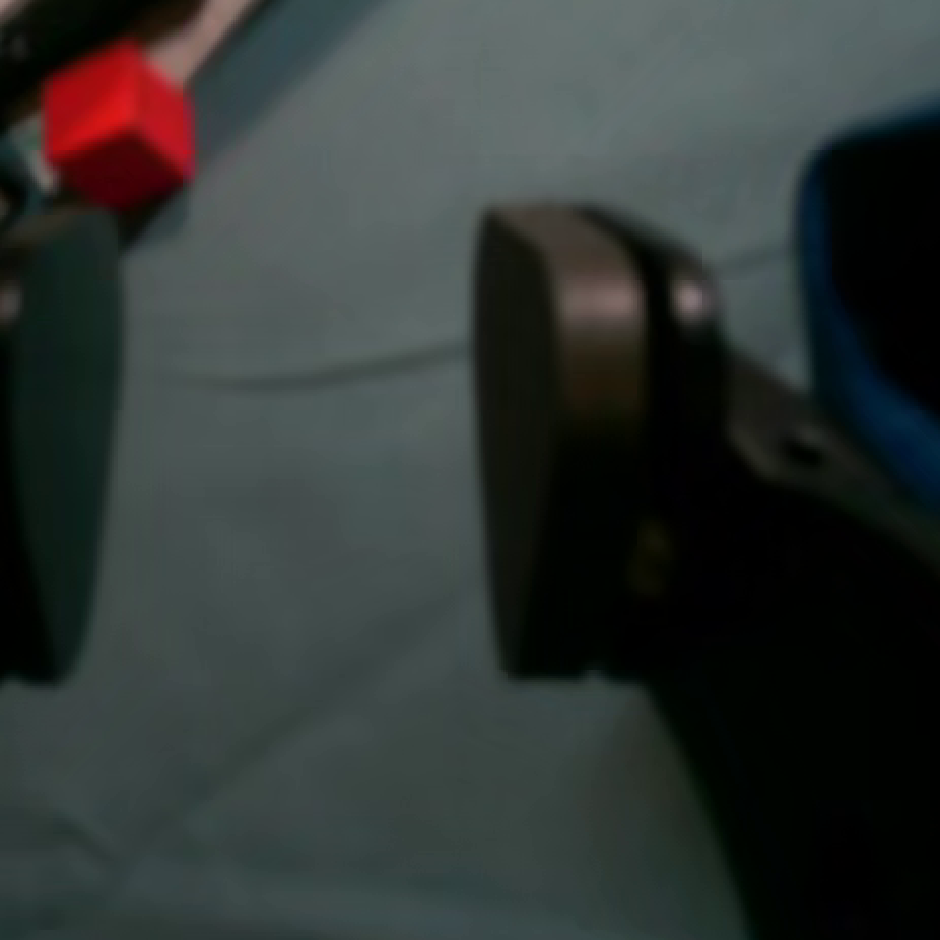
- Before I pick it up, is the red cube at pixel (118, 120) wider than 3 centimetres? True or false?
- True
- Give me the range from the camera to the red cube at pixel (118, 120).
- The estimated depth of the red cube at pixel (118, 120) from the camera is 28.4 centimetres.
